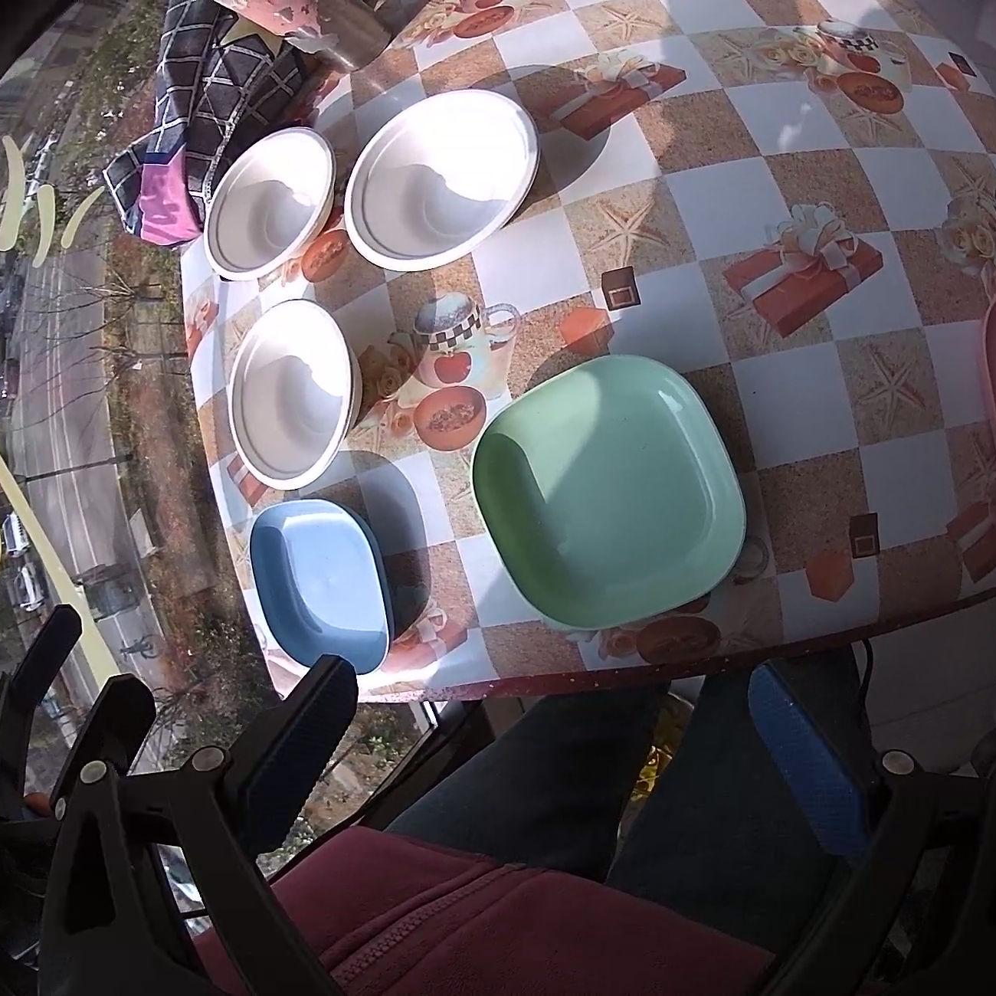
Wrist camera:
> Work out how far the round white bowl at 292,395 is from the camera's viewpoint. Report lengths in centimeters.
29.6 cm
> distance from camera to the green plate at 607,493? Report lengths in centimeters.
26.8 cm
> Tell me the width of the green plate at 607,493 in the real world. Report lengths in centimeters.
13.7 cm
